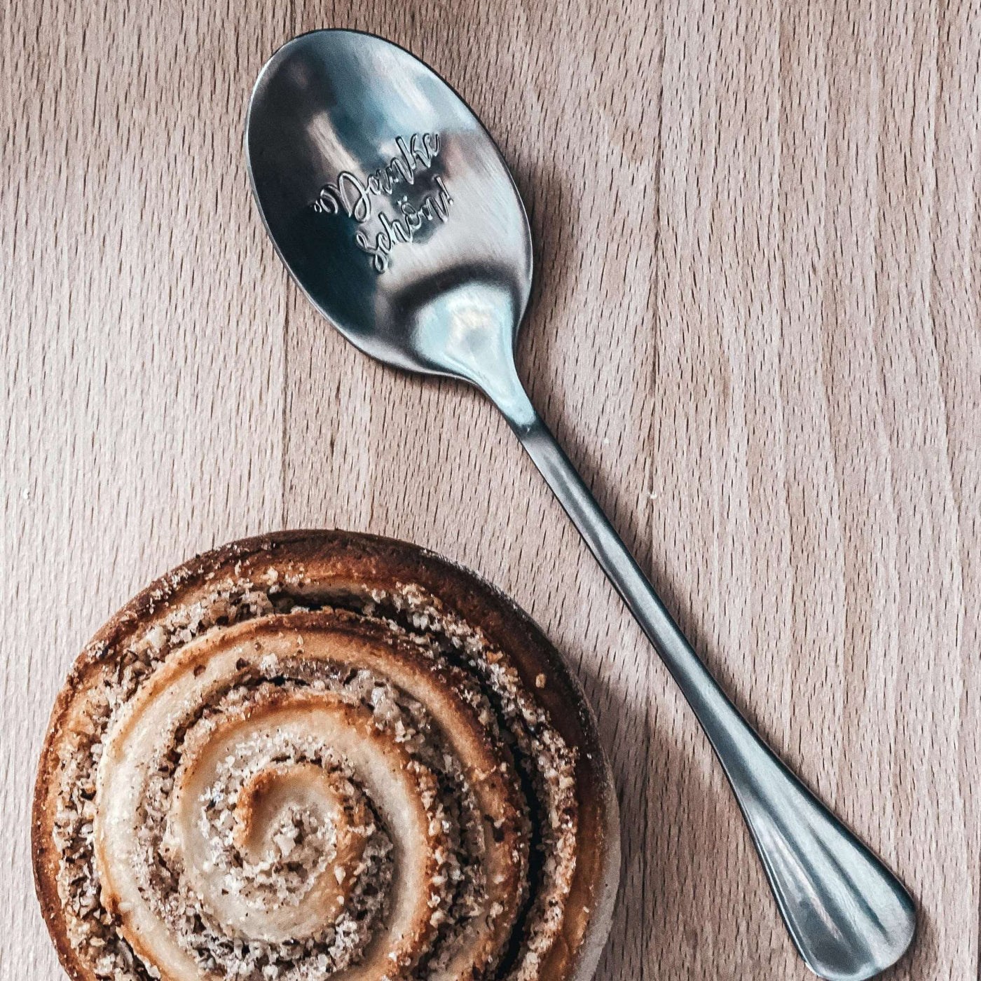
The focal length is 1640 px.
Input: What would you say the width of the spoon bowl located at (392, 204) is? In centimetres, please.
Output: 3.3 centimetres
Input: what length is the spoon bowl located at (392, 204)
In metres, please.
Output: 0.054 metres
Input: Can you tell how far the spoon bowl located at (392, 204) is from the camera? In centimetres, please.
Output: 22.4 centimetres
